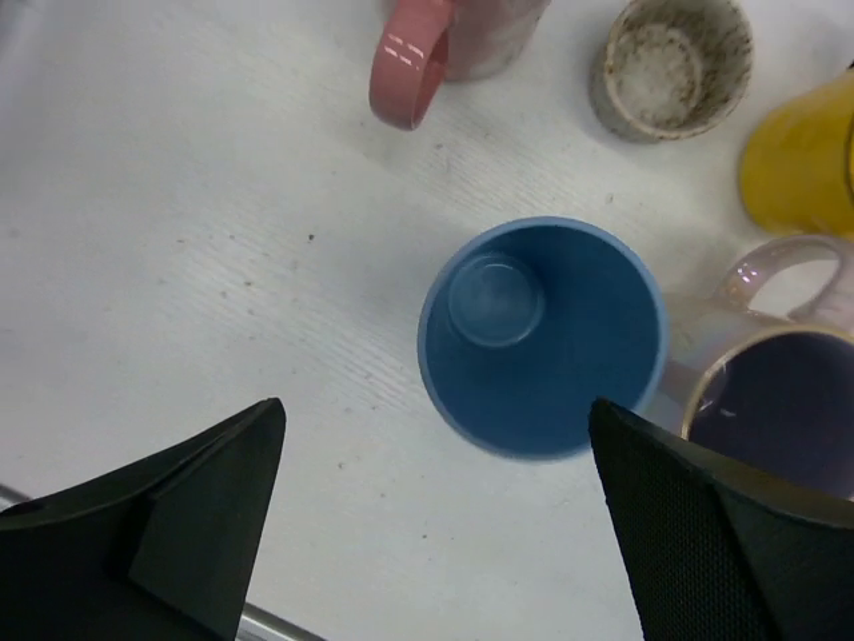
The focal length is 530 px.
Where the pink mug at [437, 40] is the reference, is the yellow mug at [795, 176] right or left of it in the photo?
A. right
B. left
A. right
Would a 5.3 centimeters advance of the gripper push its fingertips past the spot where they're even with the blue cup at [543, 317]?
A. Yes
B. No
B. No
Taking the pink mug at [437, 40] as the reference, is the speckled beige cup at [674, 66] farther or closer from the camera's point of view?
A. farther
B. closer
A. farther
